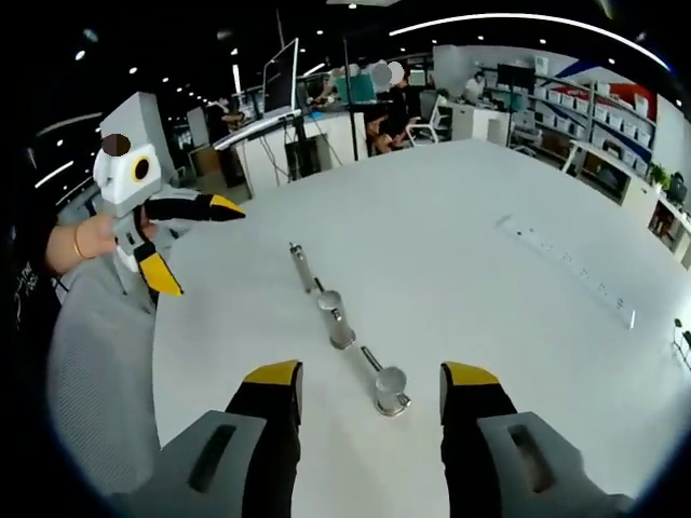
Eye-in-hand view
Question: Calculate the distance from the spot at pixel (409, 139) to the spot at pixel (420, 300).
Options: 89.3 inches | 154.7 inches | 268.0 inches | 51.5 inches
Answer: 89.3 inches

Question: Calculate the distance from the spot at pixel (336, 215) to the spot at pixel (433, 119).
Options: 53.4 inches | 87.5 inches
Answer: 87.5 inches

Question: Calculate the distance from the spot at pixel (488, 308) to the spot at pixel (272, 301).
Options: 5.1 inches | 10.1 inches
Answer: 10.1 inches

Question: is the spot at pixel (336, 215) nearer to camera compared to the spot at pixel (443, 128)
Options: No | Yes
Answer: Yes

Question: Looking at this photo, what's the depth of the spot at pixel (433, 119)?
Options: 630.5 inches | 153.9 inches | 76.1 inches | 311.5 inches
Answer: 76.1 inches

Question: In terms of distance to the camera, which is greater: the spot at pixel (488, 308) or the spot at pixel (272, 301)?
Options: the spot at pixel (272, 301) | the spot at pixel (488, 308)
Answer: the spot at pixel (272, 301)

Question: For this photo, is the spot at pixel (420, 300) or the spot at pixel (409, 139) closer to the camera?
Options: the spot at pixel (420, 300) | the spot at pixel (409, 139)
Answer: the spot at pixel (420, 300)

